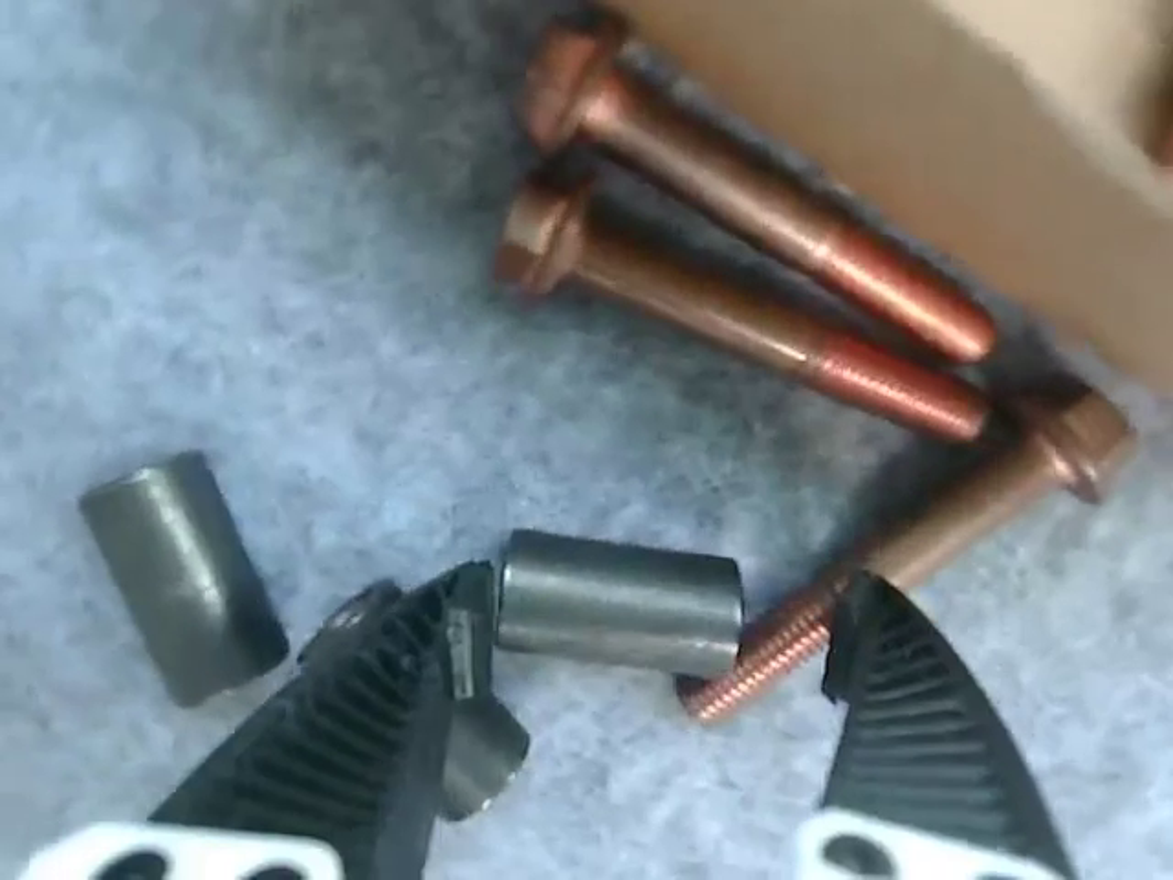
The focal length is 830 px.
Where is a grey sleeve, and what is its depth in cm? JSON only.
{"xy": [620, 602], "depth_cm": 11.0}
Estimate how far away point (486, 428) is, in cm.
11.9
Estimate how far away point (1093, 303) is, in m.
0.087
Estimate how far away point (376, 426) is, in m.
0.119
